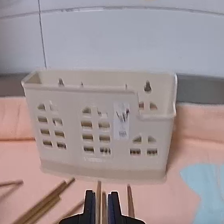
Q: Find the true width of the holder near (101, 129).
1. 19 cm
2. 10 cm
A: 1
